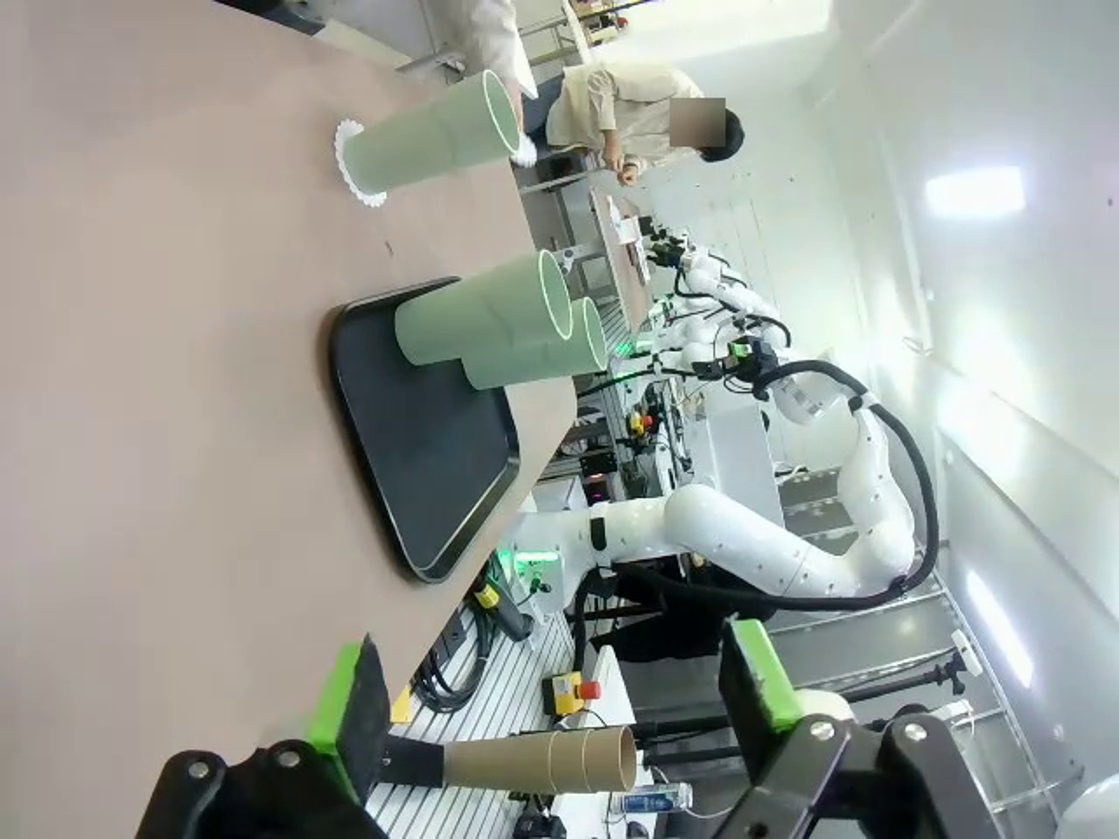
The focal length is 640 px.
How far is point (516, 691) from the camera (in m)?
1.027
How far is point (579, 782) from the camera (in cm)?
69.0
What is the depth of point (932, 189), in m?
3.060
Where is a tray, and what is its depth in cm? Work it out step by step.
Position in the image: (429, 448)
Opposite edges: (384, 295), (474, 547)
Size in the image = √((474 − 384)² + (547 − 295)²) = 268 px
Real size ≈ 26.5 cm
Distance = focal length × real size / size in the image = 640 × 26.5 / 268 = 63.3 cm
